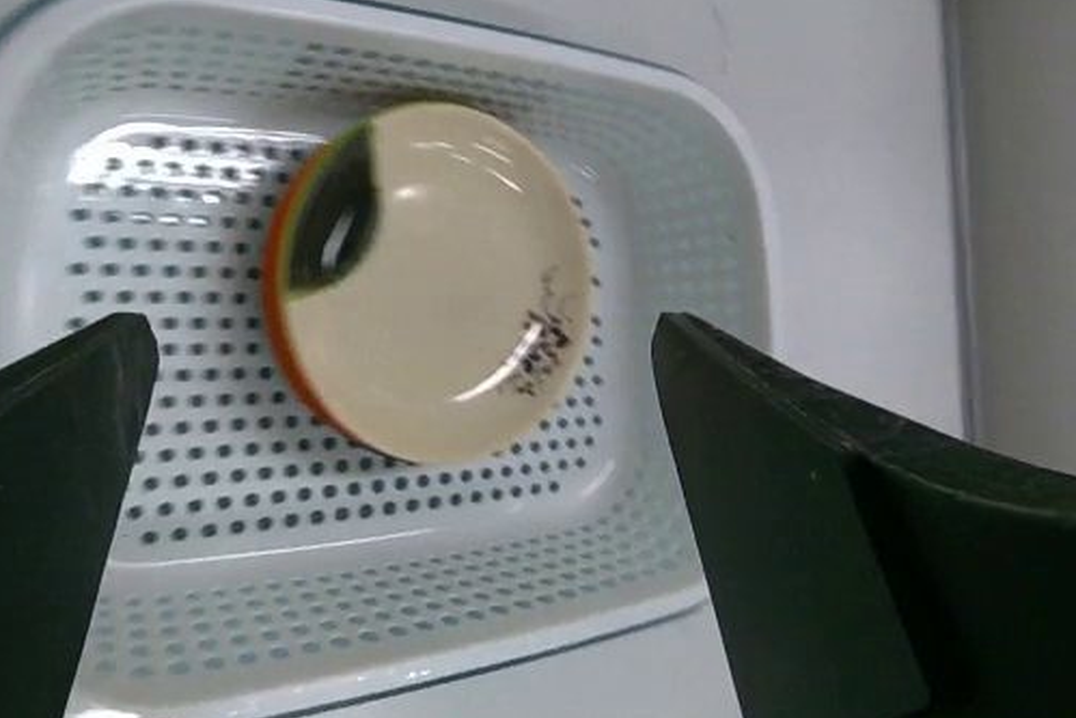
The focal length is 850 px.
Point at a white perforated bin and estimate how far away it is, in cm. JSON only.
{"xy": [294, 570], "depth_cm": 35.9}
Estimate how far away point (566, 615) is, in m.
0.340
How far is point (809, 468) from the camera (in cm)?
9.0
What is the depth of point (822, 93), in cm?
58.7
